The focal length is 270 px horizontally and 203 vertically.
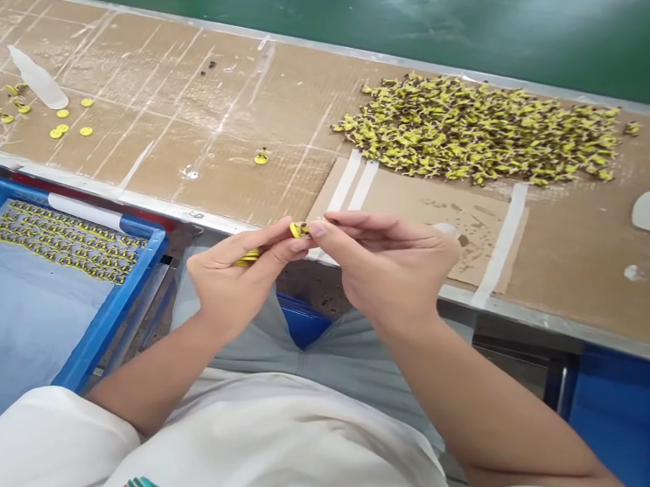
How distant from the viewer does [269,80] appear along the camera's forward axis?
0.41m

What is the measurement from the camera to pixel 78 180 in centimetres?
27.5

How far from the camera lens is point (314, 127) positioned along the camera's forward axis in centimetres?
41.6

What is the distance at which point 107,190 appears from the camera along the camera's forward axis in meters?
0.29

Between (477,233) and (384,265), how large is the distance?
270 millimetres

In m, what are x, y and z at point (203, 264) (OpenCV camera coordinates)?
(-0.090, 0.024, 0.203)

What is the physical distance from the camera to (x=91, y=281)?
1.406ft

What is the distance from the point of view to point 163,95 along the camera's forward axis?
0.35 meters

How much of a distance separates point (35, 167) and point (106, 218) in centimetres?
14.8

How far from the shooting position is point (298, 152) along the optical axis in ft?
1.30

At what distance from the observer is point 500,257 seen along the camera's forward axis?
454 mm

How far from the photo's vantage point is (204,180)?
0.34 meters

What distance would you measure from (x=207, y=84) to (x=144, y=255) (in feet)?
1.21

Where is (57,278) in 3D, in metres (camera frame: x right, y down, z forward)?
(-0.517, 0.103, 0.405)

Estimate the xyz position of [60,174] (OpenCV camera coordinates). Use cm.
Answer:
(-34.2, -12.6, 26.6)

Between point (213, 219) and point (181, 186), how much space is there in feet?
0.25

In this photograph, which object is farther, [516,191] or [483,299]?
[516,191]

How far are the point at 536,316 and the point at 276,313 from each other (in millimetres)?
304

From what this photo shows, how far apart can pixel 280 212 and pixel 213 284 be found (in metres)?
0.19
